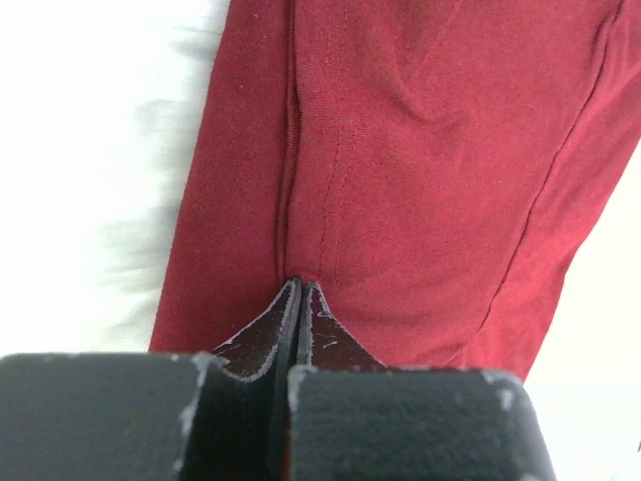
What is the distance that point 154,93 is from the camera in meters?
0.105

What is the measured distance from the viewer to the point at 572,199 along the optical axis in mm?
232

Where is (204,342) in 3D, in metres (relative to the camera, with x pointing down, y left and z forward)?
(0.036, 0.041, 0.141)

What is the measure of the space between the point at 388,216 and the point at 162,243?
0.088 metres

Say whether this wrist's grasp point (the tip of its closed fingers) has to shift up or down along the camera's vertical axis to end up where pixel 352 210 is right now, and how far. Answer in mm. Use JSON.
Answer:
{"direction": "up", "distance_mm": 30}

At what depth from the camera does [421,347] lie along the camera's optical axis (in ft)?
0.675

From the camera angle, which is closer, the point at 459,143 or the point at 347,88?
the point at 347,88

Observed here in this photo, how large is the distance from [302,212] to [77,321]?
0.266 ft

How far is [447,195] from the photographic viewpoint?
176mm

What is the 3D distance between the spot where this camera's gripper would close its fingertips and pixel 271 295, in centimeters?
1.2

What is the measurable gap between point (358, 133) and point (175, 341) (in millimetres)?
99

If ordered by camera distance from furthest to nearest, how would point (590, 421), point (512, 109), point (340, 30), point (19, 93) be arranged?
1. point (590, 421)
2. point (512, 109)
3. point (340, 30)
4. point (19, 93)

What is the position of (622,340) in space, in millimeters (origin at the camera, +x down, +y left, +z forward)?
(94, -295, 377)

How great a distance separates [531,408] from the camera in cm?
3.2

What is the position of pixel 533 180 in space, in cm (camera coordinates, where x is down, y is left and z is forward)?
(-3.3, -11.4, 20.7)

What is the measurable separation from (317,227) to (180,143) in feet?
0.193

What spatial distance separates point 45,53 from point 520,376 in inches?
12.03

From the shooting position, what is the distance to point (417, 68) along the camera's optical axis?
150 mm

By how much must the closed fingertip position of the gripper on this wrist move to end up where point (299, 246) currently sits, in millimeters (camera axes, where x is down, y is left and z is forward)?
(-17, 1, 1)

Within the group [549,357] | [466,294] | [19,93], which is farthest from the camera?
[549,357]

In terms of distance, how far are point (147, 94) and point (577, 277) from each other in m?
0.296

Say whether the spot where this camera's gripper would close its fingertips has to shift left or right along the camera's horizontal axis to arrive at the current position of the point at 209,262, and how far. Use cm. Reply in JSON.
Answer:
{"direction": "left", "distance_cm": 3.2}

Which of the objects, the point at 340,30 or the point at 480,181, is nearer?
the point at 340,30

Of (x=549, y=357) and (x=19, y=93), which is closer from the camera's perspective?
(x=19, y=93)

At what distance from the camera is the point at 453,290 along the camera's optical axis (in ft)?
0.660

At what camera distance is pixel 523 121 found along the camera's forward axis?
189mm

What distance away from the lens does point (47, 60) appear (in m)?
0.092
